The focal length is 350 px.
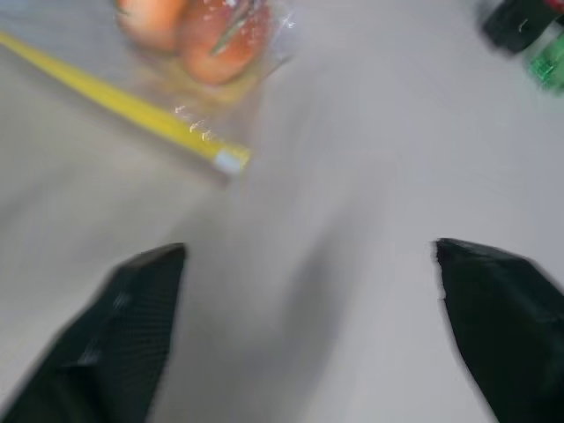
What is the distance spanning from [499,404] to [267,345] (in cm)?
8.6

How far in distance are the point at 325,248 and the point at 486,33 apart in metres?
0.379

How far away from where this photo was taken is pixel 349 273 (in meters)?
0.169

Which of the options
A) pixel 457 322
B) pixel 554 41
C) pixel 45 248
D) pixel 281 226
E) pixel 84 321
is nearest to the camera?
pixel 84 321

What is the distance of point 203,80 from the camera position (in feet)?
0.643

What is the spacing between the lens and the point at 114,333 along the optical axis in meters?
0.060

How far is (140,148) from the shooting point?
158 mm

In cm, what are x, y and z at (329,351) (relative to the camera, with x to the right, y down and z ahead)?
(2.2, 5.9, 14.7)

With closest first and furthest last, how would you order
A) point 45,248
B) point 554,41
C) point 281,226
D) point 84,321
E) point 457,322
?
point 84,321, point 457,322, point 45,248, point 281,226, point 554,41

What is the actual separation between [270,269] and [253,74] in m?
0.124

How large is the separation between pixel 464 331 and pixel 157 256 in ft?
0.242

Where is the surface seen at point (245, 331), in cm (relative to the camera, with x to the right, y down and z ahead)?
(-1.3, 4.7, 13.6)

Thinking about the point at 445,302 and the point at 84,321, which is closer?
the point at 84,321

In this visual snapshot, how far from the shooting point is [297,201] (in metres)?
0.179

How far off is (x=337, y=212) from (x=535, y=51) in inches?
14.82

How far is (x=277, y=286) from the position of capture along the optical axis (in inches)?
6.02

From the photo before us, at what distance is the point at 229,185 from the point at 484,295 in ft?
0.393

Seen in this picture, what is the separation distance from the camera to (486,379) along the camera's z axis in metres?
0.072

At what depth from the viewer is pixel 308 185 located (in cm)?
18.7

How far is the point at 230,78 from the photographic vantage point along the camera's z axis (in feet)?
0.666

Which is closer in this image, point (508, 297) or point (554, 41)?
point (508, 297)

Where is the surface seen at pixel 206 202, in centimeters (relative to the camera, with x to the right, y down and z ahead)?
(-3.2, -0.5, 15.8)

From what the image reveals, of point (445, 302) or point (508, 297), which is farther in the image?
point (445, 302)
